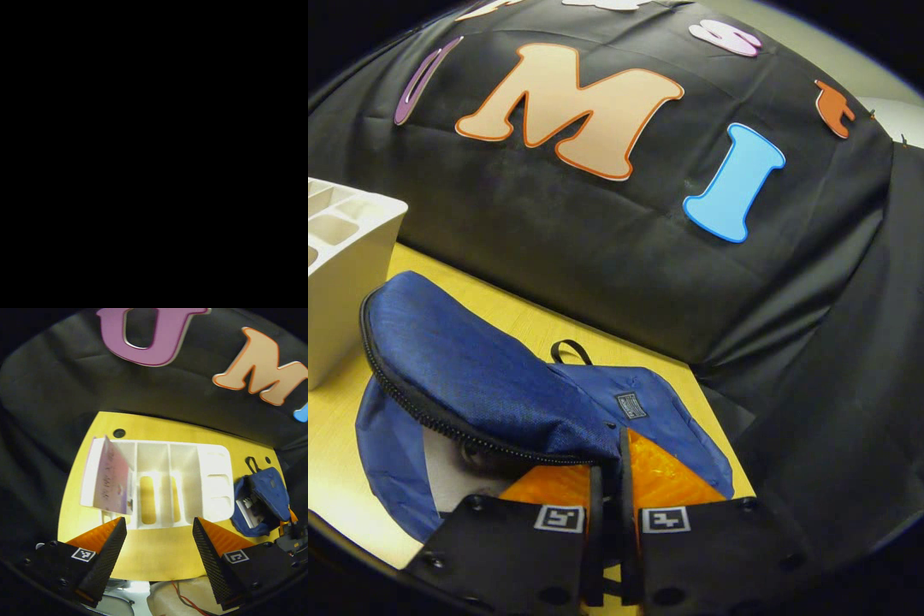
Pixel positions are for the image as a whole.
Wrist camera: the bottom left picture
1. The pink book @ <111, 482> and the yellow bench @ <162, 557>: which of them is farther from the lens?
yellow bench
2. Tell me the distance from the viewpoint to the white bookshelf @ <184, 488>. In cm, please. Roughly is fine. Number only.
47
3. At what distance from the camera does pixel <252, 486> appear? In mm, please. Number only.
448
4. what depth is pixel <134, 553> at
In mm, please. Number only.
351
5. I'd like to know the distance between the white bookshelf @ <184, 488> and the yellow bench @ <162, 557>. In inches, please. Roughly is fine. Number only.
11
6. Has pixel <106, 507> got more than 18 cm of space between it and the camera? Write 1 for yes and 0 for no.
1
